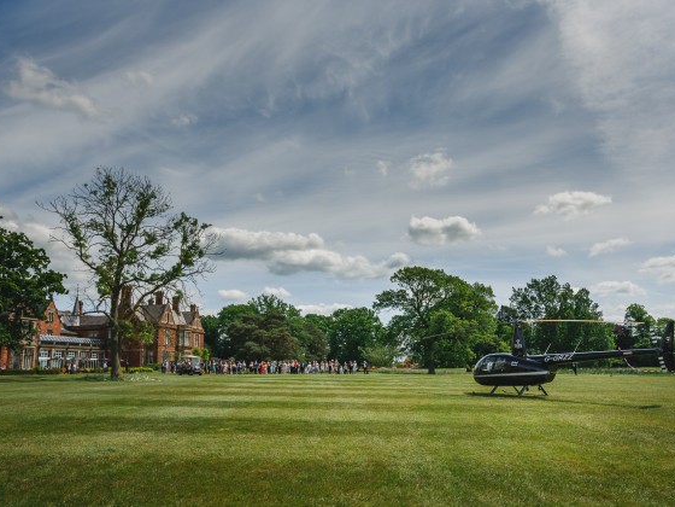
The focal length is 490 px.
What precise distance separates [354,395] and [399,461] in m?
13.5

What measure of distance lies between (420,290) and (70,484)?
66.6 m

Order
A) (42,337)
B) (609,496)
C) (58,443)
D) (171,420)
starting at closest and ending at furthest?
(609,496)
(58,443)
(171,420)
(42,337)

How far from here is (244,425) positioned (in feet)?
42.6

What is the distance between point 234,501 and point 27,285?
4621 cm

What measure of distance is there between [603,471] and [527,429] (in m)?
4.16

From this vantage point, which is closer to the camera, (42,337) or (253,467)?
(253,467)

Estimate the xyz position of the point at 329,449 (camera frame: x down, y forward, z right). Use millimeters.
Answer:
(4036, 10025, -156)

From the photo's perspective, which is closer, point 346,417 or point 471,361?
point 346,417

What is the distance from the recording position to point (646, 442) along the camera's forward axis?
10960mm

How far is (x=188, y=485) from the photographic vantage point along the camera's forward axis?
7.70 metres

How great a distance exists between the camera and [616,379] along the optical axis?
44756 mm

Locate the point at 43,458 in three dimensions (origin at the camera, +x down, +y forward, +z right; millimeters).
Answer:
(3911, 9412, -5604)

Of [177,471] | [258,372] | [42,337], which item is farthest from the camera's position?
[42,337]

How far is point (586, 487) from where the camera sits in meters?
7.58

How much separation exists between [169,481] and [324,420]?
6.41m

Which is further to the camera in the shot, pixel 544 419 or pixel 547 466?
pixel 544 419

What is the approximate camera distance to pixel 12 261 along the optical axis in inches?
1781

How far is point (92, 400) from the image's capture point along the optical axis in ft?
63.6

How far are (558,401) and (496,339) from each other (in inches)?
2137

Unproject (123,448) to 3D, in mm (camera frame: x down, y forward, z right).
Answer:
(4051, 10204, -4440)

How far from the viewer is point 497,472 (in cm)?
833

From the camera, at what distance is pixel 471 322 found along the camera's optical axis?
65.9 metres
